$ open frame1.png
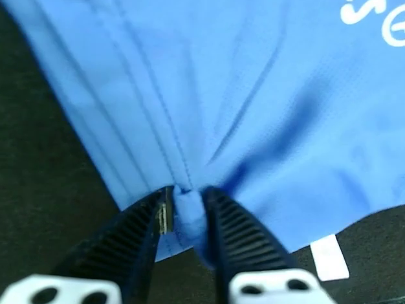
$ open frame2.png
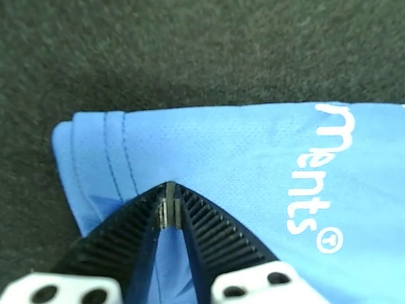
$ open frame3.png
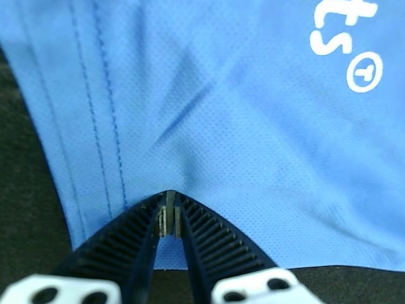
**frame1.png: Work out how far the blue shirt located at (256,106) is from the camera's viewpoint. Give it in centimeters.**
12.6 centimetres.

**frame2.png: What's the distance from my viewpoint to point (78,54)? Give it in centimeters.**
12.4 centimetres.

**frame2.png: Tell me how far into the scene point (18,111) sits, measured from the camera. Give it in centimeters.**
13.1 centimetres.

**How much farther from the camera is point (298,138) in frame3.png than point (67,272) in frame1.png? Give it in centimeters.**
5.5 centimetres.

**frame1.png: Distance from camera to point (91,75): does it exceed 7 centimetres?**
Yes.

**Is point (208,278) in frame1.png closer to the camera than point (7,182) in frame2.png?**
No.

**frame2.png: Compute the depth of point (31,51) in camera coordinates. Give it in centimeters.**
12.4 centimetres.

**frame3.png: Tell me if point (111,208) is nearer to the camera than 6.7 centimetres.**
No.

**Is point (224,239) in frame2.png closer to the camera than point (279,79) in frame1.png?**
Yes.

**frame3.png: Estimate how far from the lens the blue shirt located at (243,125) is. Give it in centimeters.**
12.2 centimetres.

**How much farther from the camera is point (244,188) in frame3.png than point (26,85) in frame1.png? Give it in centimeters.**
2.3 centimetres.

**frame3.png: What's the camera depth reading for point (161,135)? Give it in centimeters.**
11.7 centimetres.

